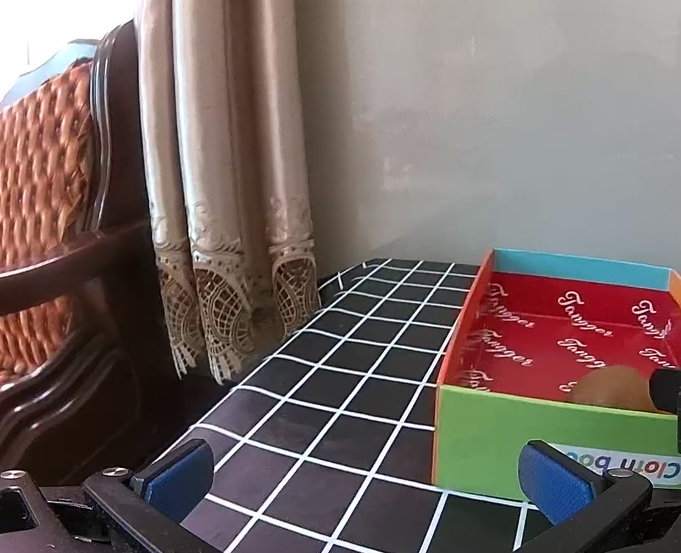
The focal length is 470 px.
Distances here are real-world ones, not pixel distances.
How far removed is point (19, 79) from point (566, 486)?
112.8 cm

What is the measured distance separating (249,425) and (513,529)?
0.162 meters

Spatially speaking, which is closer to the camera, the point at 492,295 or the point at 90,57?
the point at 492,295

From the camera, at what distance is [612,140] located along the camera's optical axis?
47.6 centimetres

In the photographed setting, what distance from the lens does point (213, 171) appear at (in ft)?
1.739

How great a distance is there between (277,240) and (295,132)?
14.2 centimetres

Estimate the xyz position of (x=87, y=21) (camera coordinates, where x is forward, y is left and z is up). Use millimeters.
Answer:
(854, 590, 611)

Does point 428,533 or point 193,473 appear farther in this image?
point 428,533

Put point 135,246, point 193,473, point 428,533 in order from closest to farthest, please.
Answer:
point 193,473
point 428,533
point 135,246

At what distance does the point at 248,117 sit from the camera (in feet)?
1.845

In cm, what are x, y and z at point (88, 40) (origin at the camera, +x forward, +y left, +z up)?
(65.5, 44.1, 42.5)

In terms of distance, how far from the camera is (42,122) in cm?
64.4

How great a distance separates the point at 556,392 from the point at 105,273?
0.561 meters

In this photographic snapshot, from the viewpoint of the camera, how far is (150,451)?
0.628 meters

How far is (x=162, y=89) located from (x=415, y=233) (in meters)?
0.375

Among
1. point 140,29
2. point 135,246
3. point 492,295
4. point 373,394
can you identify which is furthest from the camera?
point 135,246

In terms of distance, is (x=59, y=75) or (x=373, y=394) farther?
(x=59, y=75)

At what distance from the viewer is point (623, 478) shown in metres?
0.080

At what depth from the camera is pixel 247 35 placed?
53.2 cm

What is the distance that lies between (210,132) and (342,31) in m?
0.230

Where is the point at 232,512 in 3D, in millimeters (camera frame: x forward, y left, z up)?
(197, 53, -110)

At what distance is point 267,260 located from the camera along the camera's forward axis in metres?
0.617

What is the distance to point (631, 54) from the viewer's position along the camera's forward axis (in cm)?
43.4
